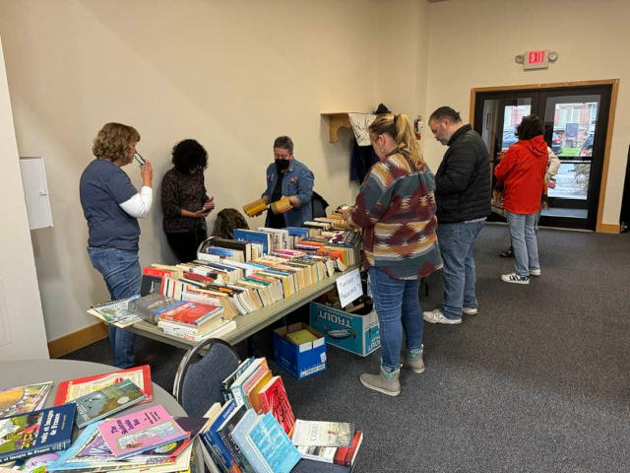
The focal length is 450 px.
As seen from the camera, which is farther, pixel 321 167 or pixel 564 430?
pixel 321 167

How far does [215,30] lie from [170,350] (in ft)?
8.97

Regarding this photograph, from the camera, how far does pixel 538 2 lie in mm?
6238

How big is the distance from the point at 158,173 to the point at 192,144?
1.22ft

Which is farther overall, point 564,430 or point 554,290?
point 554,290

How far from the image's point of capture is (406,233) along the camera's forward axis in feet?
7.11

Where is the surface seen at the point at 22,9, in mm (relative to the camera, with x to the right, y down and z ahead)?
(-1754, -1359, 2705)

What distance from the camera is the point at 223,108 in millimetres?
4152

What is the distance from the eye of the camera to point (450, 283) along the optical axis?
10.6ft

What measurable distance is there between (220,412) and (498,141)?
22.5ft

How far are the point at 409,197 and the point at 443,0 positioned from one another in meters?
6.01

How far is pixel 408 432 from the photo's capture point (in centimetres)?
219

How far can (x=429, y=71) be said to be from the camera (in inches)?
283

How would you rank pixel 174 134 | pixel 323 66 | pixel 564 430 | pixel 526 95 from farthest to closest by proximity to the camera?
pixel 526 95 → pixel 323 66 → pixel 174 134 → pixel 564 430

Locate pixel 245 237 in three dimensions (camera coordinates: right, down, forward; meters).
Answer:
(-0.42, 0.01, 2.76)

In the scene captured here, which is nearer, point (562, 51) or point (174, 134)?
point (174, 134)

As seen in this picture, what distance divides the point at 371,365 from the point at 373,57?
5.18 meters

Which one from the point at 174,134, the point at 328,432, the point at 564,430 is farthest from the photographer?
the point at 174,134

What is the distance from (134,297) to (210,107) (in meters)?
2.29

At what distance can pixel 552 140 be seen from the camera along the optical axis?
6633mm

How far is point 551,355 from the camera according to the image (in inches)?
115

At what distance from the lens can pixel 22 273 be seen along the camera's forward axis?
2.25 metres

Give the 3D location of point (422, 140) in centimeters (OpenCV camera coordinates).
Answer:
(172, -153, 721)
